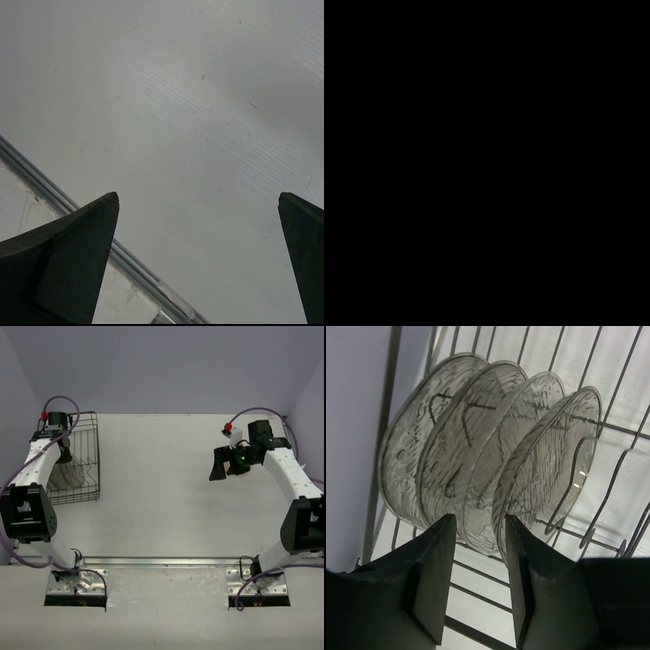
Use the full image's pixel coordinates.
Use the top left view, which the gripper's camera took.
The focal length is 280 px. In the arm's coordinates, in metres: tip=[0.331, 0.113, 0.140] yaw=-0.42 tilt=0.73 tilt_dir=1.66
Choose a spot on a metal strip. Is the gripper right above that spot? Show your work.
Metal strip: pixel (51, 195)
Going straight down, the gripper lands at: (255, 150)
Error right in the image: about -0.322 m
Error up in the image: about -0.096 m
Image right, in the arm's axes = (cos(yaw), sin(yaw)) = (cos(-0.42), sin(-0.42)) = (0.913, -0.408)
Image up, in the arm's axes = (-sin(yaw), cos(yaw)) = (0.408, 0.913)
Move = error right * image right + error up * image up = -0.322 * (0.913, -0.408) + (-0.096) * (0.408, 0.913) = (-0.333, 0.044) m
Goal = tip + move = (0.331, 0.113) + (-0.333, 0.044) = (-0.002, 0.157) m
Length of the move = sqrt((-0.333)^2 + 0.044^2) = 0.336 m
Lined up (within 0.02 m)? 0.336 >= 0.02, so no
